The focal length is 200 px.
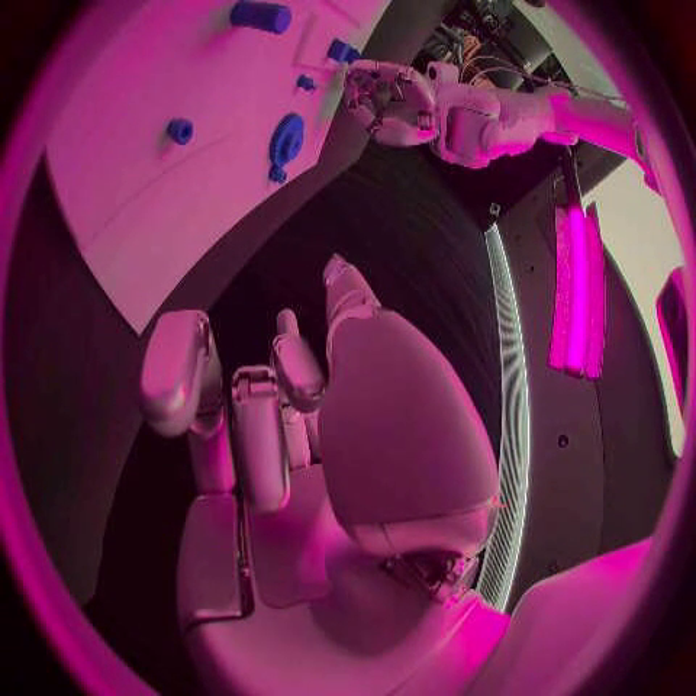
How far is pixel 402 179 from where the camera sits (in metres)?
1.417

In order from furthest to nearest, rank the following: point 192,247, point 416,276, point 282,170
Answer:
point 416,276 → point 282,170 → point 192,247

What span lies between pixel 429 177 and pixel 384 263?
1591 mm

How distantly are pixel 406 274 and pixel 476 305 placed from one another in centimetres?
80.0

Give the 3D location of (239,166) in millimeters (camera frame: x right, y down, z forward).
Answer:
(-111, -158, 160)

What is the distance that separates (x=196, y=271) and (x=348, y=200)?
104.8 cm

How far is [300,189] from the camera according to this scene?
0.370 metres

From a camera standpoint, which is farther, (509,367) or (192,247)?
(509,367)

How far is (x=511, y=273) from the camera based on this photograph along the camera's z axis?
63.23 inches

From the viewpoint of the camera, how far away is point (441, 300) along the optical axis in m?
1.143

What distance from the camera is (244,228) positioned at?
0.262 m

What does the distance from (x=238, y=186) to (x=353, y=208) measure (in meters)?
0.988

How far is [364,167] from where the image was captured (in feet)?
3.991

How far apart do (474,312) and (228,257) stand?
5.315 feet

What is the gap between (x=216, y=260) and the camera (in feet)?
0.778

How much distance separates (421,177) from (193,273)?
7.202 ft

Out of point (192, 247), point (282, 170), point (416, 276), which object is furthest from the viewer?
point (416, 276)

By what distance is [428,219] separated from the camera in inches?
54.58

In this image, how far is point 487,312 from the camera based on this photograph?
146.3 centimetres

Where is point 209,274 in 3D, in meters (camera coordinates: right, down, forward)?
(-0.192, -0.085, 0.237)

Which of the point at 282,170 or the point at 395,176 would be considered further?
the point at 395,176

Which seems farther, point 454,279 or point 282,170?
point 454,279

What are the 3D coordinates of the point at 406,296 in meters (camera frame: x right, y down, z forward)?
(0.341, -0.221, 1.001)
